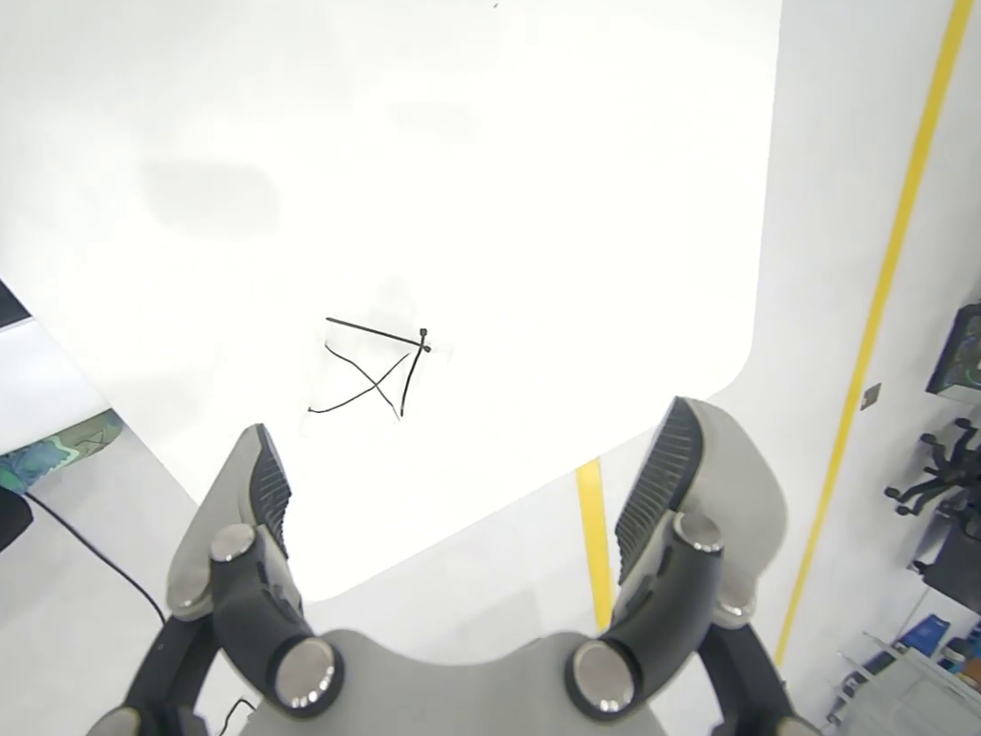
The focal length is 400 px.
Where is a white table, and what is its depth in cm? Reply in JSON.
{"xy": [479, 135], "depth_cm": 28.0}
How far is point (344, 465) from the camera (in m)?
0.344
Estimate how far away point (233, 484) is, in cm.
9.6
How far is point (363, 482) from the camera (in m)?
0.357
